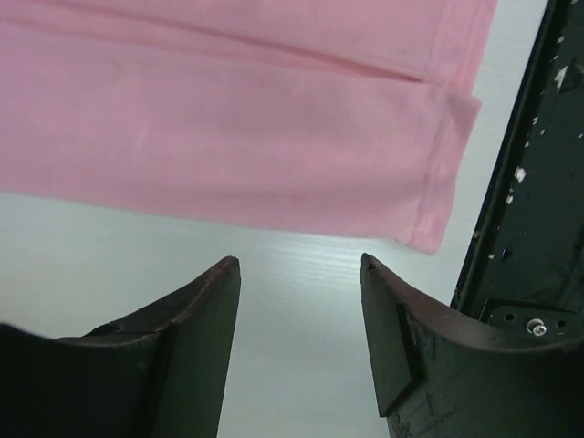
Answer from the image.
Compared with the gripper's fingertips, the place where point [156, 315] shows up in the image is lower.
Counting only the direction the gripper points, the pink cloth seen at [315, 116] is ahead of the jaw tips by 12.3 centimetres.
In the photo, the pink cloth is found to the right of the gripper.
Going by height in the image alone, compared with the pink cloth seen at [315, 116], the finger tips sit lower.
